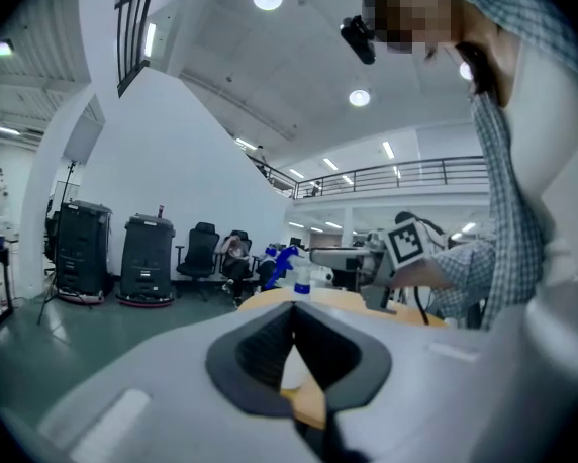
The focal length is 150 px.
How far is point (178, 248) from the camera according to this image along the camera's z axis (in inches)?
67.86

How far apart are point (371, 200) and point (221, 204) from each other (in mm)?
3075

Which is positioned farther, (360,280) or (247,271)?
(247,271)

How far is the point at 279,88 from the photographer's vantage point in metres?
3.03

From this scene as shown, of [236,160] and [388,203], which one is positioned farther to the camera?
[388,203]

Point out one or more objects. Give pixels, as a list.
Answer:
- bottle (300, 274)

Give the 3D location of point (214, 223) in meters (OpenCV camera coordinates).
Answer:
(-1.172, -0.116, 2.252)

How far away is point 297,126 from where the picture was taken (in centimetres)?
435.4

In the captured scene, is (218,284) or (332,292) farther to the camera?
(218,284)

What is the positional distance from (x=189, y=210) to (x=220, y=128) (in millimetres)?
1451

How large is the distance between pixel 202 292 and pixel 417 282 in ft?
7.11

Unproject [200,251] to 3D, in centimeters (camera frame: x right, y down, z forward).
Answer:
(-128.1, 29.4, 201.6)

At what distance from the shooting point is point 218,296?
1955mm

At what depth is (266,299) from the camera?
2.017 ft

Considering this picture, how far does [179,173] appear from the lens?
178.9cm

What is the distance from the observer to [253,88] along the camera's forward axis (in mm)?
3051

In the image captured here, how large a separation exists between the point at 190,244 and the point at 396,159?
248.66 inches

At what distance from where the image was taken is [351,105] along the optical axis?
3212 millimetres
